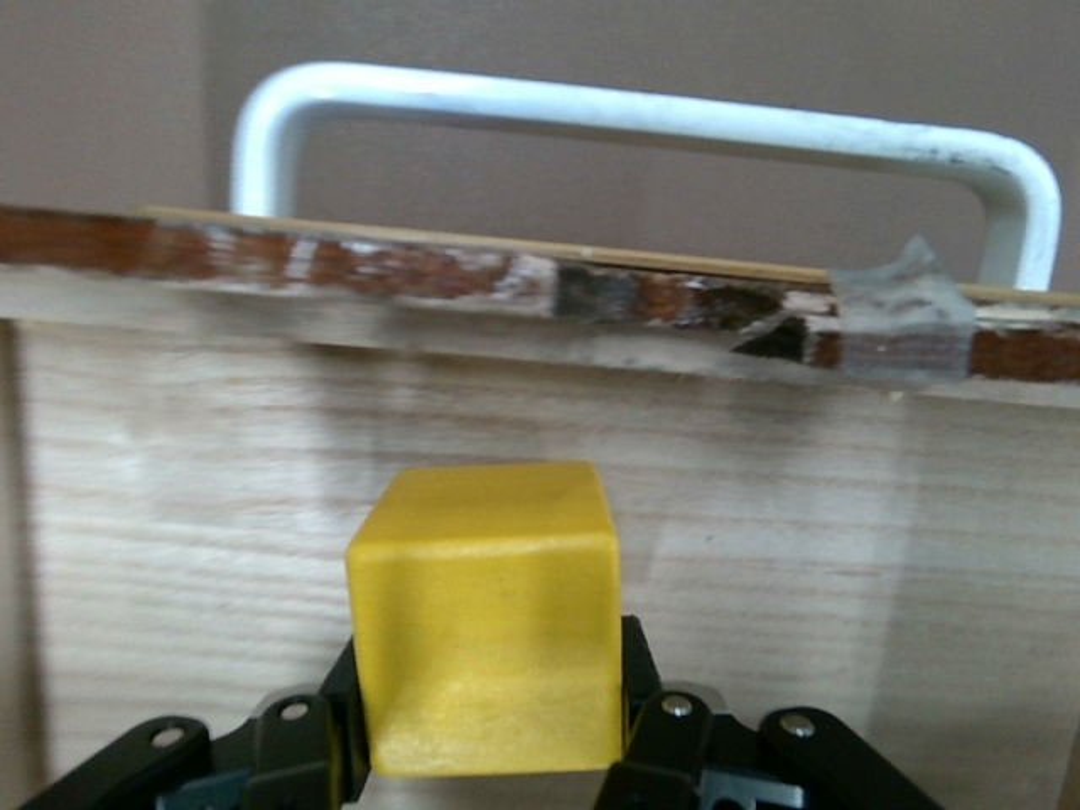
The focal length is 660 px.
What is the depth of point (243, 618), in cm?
17.4
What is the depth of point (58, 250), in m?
0.089
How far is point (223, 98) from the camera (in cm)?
25.1
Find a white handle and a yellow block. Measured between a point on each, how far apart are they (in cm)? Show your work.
White handle: at (999, 167), depth ≈ 13.0 cm
Yellow block: at (485, 566), depth ≈ 11.5 cm
Offset in the image plane ≈ 12.7 cm
Depth offset = 13.0 - 11.5 = 1.5 cm
Total distance = √(offset in the image plane² + depth offset²) = √(12.7² + 1.5²) = 12.8 cm
